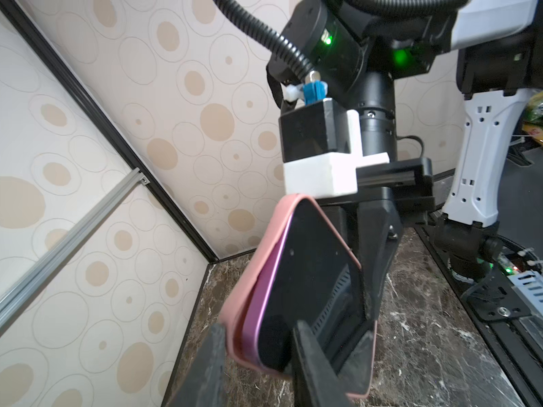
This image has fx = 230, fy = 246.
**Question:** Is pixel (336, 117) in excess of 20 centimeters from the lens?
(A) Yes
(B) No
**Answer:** (B) No

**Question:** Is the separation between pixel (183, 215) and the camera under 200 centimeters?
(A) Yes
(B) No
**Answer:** (A) Yes

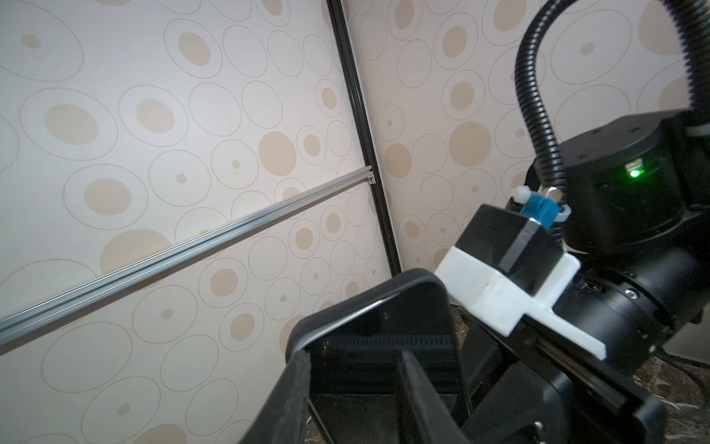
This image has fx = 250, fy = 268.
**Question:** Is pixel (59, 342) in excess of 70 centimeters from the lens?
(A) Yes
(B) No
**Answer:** (B) No

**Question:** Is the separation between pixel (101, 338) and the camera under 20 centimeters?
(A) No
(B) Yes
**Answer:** (A) No

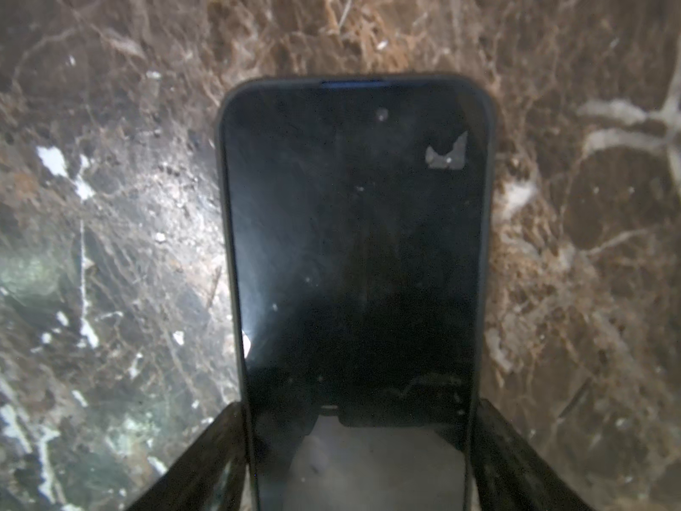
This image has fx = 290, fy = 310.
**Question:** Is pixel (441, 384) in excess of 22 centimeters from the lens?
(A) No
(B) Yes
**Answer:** (A) No

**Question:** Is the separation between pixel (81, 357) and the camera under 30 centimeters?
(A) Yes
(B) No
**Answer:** (A) Yes

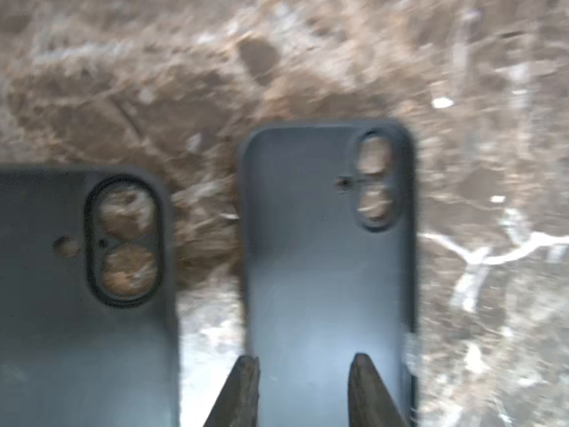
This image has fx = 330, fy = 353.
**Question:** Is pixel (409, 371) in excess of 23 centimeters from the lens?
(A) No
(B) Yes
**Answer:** (A) No

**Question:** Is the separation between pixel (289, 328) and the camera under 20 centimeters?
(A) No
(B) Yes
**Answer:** (B) Yes

